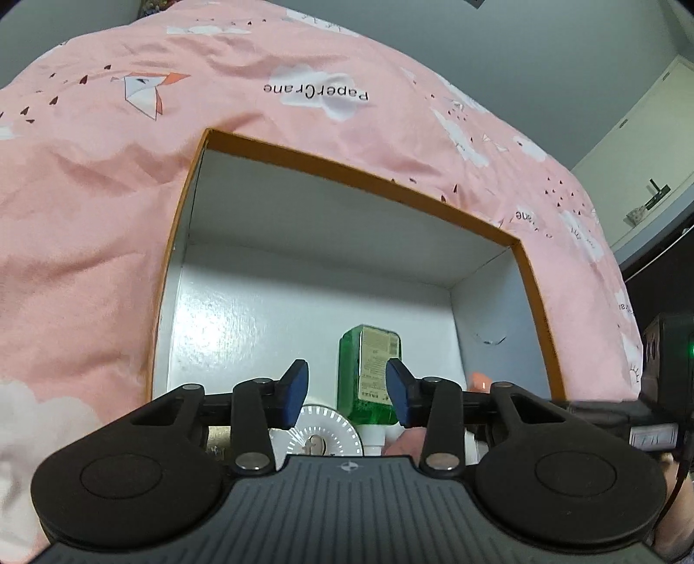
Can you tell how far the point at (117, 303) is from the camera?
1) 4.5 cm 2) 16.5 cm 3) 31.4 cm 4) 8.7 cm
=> 2
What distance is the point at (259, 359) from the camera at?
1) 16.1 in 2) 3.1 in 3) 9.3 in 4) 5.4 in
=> 3
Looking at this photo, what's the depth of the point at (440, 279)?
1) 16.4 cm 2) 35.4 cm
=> 2
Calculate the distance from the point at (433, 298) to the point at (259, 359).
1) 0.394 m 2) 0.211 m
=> 2
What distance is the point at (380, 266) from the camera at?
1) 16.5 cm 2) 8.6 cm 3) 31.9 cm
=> 3
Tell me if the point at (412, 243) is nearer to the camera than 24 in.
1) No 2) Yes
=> 2
